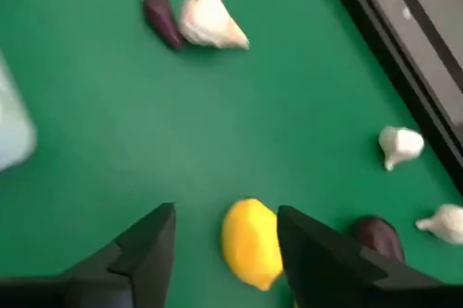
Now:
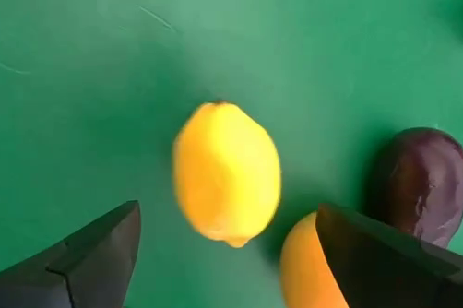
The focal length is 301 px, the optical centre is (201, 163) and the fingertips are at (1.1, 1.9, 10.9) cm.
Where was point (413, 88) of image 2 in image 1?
[358, 193]
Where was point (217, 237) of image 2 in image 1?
[252, 281]
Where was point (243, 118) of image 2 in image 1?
[262, 206]
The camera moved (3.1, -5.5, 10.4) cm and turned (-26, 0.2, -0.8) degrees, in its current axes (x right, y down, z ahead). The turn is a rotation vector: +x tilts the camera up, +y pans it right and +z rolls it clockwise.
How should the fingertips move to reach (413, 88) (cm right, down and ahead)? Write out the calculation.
Same point in image 1: (358, 193)
Lens distortion: small
Without the rotation = (358, 193) rotated by (26, -0.2, 0.8) degrees = (366, 54)
Shift in x = 366 - 413 = -47 px
Pixels from centre = 366 - 201 = 165 px
Depth = (focal length * move right - pixels from centre * move ahead) / shift = (301 * 3.1 - 165 * 10.4) / (-47) = (933.1 - 1716) / (-47) = -782.9 / (-47) = 16.7 cm
Right of the camera ≈ 11.9 cm
Down from the camera ≈ -4.3 cm
From the fingertips = (right, down, depth) - fingertips = (11.9, -4.3, 16.7) - (1.1, 1.9, 10.9) = (10.8, -6.2, 5.8) cm
Between the fingers? no
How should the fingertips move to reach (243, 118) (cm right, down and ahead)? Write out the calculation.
Same point in image 1: (262, 206)
Lens distortion: small
Without the rotation = (262, 206) rotated by (26, -0.2, 0.8) degrees = (264, 67)
Shift in y = 67 - 118 = -51 px
Pixels from centre = 67 - 163 = -96 px
Depth = (focal length * move down - pixels from centre * move ahead) / shift = (301 * (-5.5) - (-96) * 10.4) / (-51) = (-1655.5 - (-998.4)) / (-51) = -657.1 / (-51) = 12.9 cm
Right of the camera = (x - centre x) * depth / focal length = (243 - 201) * 12.9 / 301 = 1.8 cm
Down from the camera = (y - centre y) * depth / focal length = (118 - 163) * 12.9 / 301 = -1.9 cm
From the fingertips = (right, down, depth) - fingertips = (1.8, -1.9, 12.9) - (1.1, 1.9, 10.9) = (0.7, -3.8, 2.0) cm
Between the fingers? no
